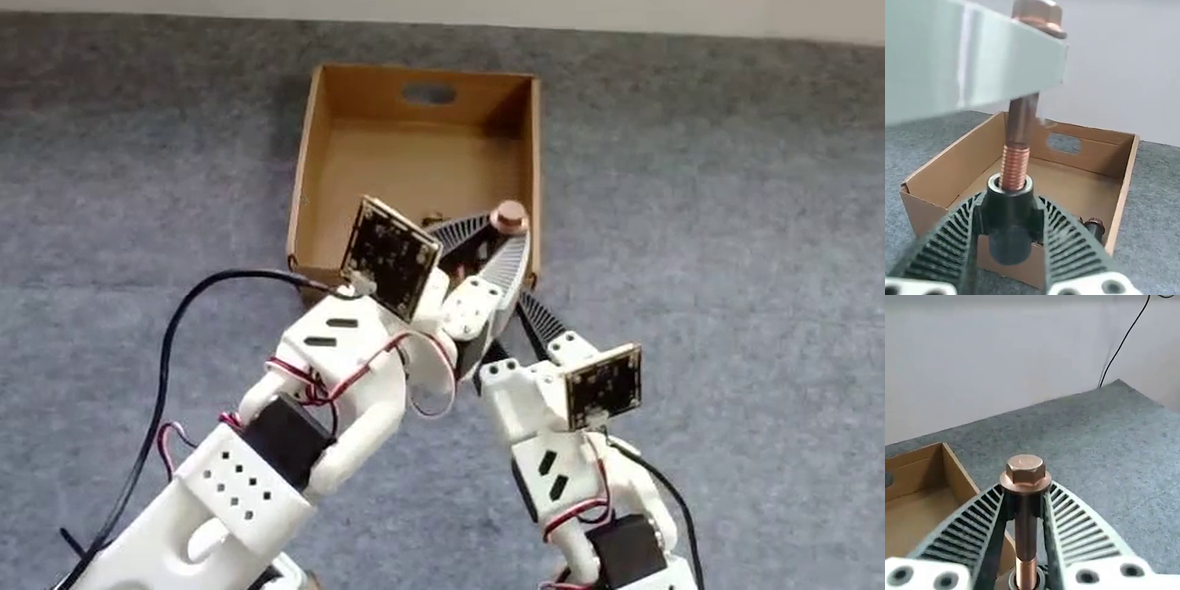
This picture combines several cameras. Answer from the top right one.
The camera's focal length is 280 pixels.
Find the depth of the sleeve at <1008, 228>. [centimeters] Just the number. Answer: 10.8
So how far away from us is pixel <1134, 13> in this picture? [centimeters] Just the number. Answer: 35.5
In this image, is pixel <962, 212> over 4 centimetres away from the camera? Return a boolean. Answer: True
Can you tell how much farther the camera is from pixel <999, 141> than from pixel <917, 272>? [centimeters] Just the number. Answer: 31.8
From where this photo was taken, how far away is pixel <1139, 18>? [centimeters] Just the number. Answer: 35.7
need distance pixel <1134, 13> to the sleeve at <1008, 228>
[centimeters] Just the number. Answer: 34.9
Which one is less deep in the scene, pixel <1021, 282> or pixel <1095, 72>? Answer: pixel <1021, 282>
